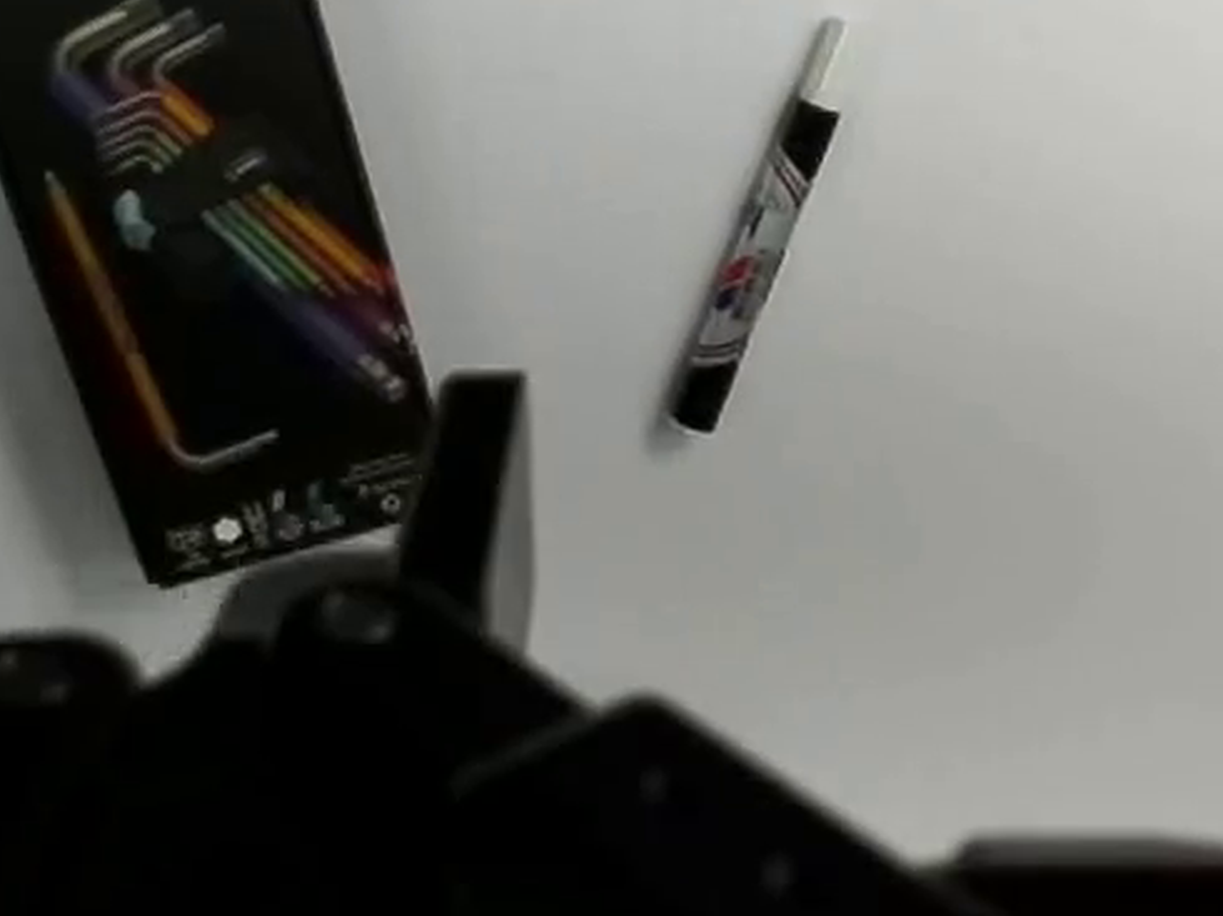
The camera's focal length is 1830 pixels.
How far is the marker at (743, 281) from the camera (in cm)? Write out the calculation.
Actual size: about 13.6 cm
Edges: (684, 428), (840, 44)
Apparent size = sqrt((840 - 684)^2 + (428 - 44)^2) = 414 px
Distance from the camera = focal length * actual size / apparent size = 1830 * 13.6 / 414 = 60.1 cm
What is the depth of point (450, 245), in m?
0.578
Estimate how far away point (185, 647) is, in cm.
60.1
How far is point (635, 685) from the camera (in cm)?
64.0
